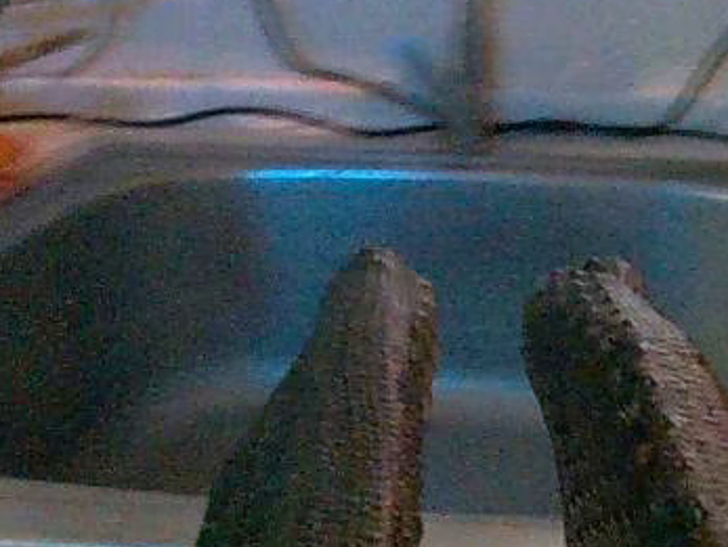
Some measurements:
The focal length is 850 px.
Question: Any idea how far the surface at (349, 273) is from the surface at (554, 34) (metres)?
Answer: About 0.547 m apart.

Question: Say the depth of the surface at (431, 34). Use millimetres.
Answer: 596 mm.

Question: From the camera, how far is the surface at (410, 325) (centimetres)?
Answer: Estimated at 8.7 cm.

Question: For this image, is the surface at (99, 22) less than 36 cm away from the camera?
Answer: no

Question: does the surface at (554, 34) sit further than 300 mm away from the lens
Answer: yes

